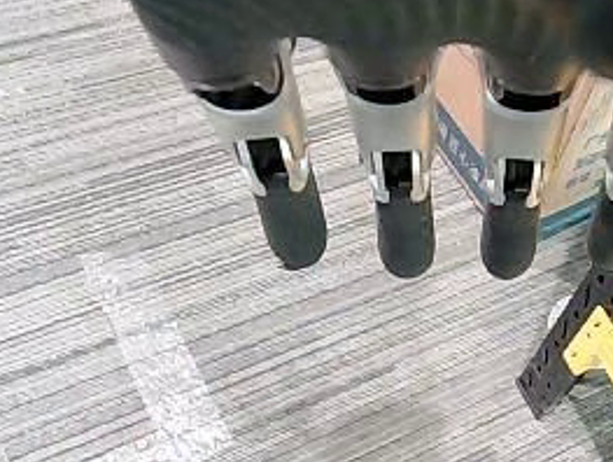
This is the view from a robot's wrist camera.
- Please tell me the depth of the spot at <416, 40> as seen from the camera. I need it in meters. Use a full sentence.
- The spot at <416, 40> lies at roughly 0.089m from the camera.
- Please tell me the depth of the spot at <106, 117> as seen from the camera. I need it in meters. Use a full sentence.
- The spot at <106, 117> lies at roughly 0.877m from the camera.
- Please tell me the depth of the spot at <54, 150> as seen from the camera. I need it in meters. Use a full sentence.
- The spot at <54, 150> lies at roughly 0.854m from the camera.
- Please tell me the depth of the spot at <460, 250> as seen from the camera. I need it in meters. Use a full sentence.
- The spot at <460, 250> lies at roughly 0.772m from the camera.
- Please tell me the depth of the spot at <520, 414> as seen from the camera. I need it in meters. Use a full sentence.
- The spot at <520, 414> lies at roughly 0.663m from the camera.
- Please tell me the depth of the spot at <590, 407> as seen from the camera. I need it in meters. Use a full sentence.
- The spot at <590, 407> lies at roughly 0.664m from the camera.
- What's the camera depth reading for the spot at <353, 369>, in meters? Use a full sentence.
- From the lens, the spot at <353, 369> is about 0.699m away.
